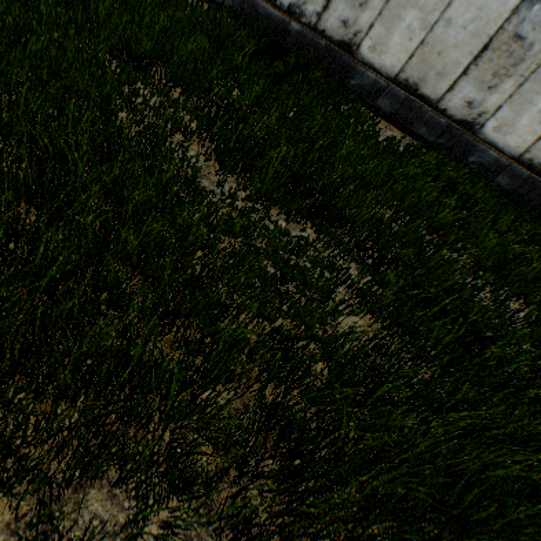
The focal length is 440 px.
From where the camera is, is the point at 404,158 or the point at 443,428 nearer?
the point at 443,428

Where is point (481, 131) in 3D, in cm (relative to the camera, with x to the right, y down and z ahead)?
(520, -352, 1214)

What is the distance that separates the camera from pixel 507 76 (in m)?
11.4

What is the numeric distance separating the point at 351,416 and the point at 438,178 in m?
7.82

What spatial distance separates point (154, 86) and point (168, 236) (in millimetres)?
3391

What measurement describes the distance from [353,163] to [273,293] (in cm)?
438

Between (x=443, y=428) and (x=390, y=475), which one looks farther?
(x=443, y=428)

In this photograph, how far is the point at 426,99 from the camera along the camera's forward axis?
12.0 metres

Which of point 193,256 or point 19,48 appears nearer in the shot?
point 193,256

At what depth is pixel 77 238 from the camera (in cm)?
346

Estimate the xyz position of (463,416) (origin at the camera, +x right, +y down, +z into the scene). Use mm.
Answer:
(1935, 1507, 4907)

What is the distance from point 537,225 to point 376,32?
6230 mm

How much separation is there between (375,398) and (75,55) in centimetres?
592

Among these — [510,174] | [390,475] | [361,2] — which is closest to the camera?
[390,475]

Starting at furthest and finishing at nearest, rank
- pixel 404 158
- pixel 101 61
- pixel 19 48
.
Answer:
1. pixel 404 158
2. pixel 101 61
3. pixel 19 48

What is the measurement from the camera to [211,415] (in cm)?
322

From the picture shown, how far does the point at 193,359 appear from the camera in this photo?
130 inches

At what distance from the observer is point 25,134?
4.11m

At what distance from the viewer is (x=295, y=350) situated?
4566 mm

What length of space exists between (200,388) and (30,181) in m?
2.37

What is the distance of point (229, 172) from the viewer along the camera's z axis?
611 centimetres

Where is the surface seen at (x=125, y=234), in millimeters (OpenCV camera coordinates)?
(-1300, -319, 3775)

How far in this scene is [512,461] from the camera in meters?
4.77
